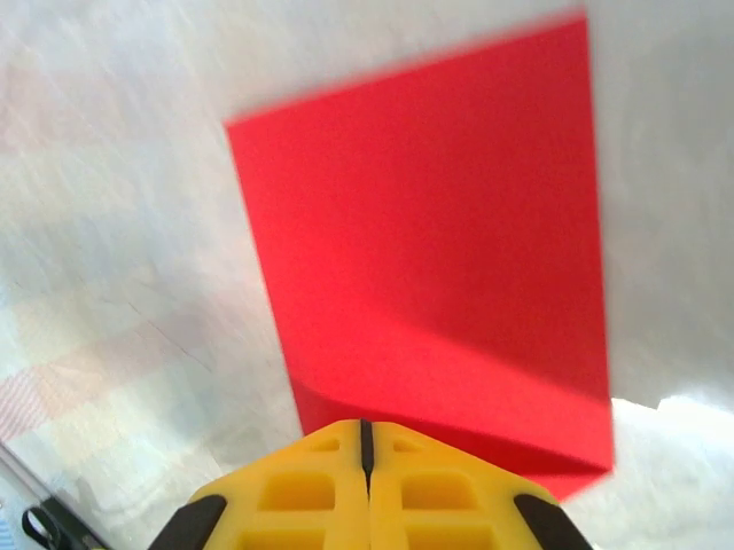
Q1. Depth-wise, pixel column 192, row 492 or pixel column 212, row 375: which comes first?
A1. pixel column 212, row 375

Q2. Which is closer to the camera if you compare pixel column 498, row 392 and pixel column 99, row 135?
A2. pixel column 498, row 392

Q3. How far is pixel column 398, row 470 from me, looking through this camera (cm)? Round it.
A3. 7

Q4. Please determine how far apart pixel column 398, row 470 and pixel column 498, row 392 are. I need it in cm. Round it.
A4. 5

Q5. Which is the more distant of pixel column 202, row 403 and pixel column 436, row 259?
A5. pixel column 202, row 403

